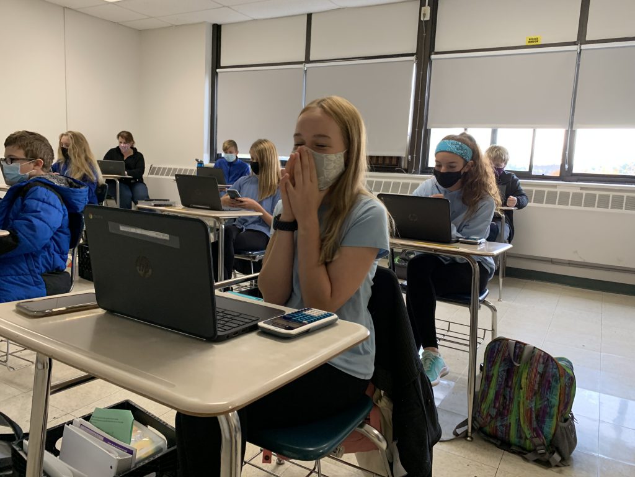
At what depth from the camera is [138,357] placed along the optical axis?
0.76 metres

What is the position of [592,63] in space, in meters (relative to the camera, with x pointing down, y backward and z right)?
(-1.59, -4.46, 2.50)

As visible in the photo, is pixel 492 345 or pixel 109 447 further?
pixel 492 345

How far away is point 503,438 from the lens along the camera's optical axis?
1.85m

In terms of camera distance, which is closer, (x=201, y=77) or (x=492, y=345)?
(x=492, y=345)

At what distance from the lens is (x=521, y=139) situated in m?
4.93

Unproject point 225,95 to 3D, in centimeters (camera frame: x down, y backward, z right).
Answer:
(-198, -680, -128)

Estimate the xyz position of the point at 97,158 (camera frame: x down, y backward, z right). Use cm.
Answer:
(-116, -711, -319)

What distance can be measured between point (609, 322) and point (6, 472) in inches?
143

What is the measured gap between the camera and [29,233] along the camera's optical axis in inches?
74.2

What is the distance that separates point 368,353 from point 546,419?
1054 mm

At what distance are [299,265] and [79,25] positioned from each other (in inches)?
272

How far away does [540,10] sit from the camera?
4656 mm

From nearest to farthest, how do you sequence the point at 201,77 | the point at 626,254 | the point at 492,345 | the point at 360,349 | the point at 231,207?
the point at 360,349
the point at 492,345
the point at 231,207
the point at 626,254
the point at 201,77

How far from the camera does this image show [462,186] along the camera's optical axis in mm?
2445

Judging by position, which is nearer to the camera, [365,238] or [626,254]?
[365,238]

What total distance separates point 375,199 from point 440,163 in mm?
1305

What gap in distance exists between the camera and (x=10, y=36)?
585 centimetres

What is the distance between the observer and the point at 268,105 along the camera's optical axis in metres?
6.42

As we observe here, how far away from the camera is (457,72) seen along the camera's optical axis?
199 inches

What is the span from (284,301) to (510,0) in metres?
4.72

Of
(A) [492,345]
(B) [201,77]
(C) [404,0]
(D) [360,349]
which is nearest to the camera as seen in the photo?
(D) [360,349]

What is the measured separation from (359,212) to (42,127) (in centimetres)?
642
